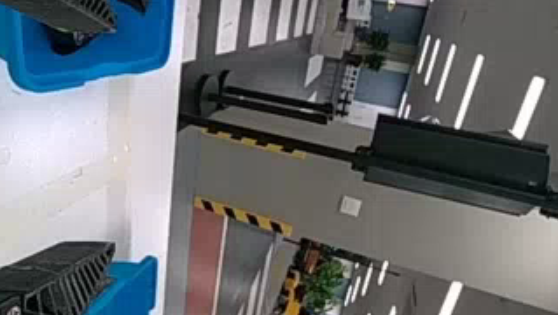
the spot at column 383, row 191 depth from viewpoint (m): 2.55
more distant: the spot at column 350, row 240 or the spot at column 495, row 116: spot at column 495, row 116
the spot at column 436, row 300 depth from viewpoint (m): 5.30
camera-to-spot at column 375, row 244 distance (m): 2.69
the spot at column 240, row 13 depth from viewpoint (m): 2.95
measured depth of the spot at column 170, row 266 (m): 2.88
